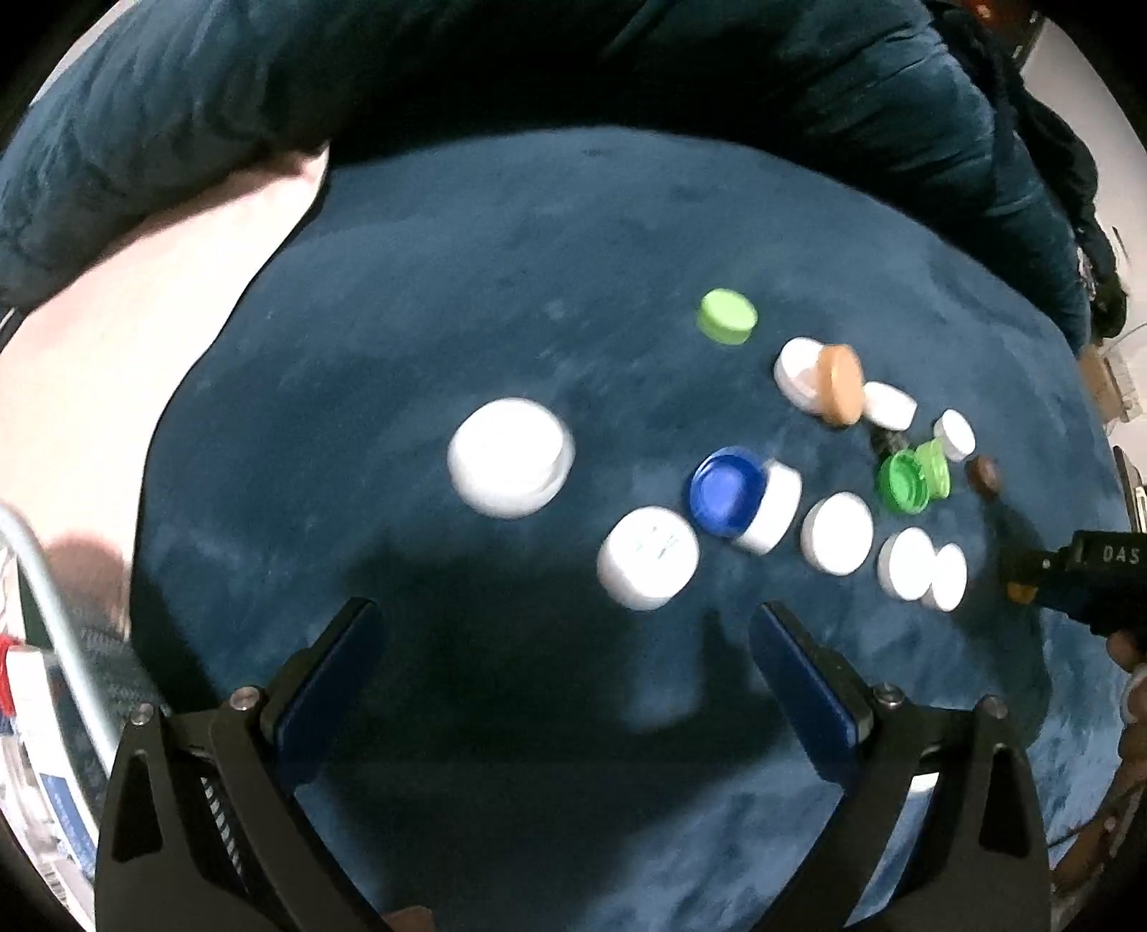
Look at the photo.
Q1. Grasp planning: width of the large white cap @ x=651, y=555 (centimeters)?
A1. Around 3.5 centimeters across.

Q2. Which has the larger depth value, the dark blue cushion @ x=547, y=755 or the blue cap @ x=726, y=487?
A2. My answer is the blue cap.

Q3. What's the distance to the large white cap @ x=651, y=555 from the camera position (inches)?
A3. About 5.4 inches from the camera.

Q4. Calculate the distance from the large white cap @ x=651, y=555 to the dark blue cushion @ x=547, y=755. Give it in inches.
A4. Best guess: 2.9 inches.

